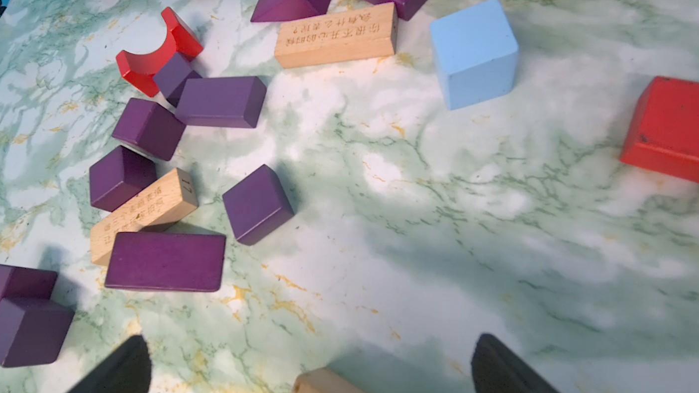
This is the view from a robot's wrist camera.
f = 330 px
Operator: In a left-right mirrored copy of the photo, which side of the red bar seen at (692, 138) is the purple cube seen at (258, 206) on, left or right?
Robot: right
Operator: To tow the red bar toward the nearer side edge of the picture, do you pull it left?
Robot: no
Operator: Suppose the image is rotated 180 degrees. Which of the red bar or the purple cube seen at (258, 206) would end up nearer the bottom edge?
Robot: the red bar
